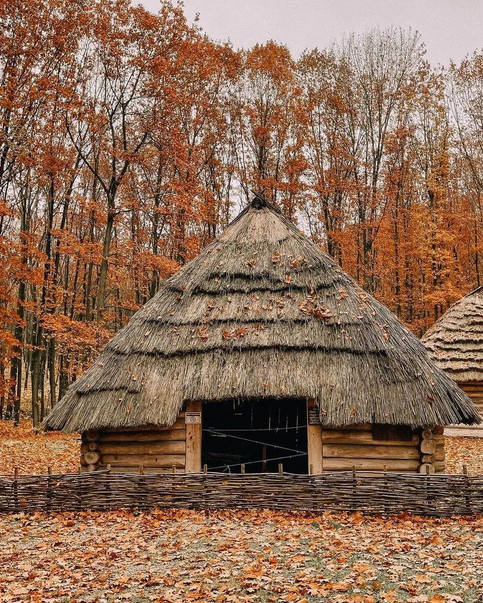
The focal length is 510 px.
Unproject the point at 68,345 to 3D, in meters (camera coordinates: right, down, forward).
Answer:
(-6.66, 1.68, 19.67)

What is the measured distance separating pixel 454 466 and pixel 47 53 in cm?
2131

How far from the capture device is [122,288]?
125 ft

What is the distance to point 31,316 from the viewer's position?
30.9 m

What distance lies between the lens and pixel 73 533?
8.46m

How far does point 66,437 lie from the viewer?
21.3 meters

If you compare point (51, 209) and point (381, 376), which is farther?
point (51, 209)

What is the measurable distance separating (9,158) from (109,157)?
25.4ft

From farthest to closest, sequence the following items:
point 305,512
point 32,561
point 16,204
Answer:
point 16,204 > point 305,512 > point 32,561

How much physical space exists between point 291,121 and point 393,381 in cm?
2048

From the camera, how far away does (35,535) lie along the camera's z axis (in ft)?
27.6

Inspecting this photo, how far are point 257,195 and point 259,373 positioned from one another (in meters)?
6.68

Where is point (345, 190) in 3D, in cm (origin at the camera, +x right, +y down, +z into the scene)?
(557, -595, 2704)

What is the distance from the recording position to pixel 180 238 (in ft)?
79.1

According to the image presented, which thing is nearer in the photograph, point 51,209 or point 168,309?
point 168,309

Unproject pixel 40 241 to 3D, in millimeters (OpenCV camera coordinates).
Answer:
(-9419, -2834, 23848)

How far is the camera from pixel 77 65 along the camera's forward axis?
22590mm

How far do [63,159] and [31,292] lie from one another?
12045 millimetres

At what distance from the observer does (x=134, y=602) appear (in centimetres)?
572

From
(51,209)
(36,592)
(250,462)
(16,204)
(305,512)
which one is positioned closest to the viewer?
(36,592)

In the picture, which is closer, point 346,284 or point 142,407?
point 142,407

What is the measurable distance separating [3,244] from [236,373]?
37.3 ft

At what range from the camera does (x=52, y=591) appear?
6.08 m
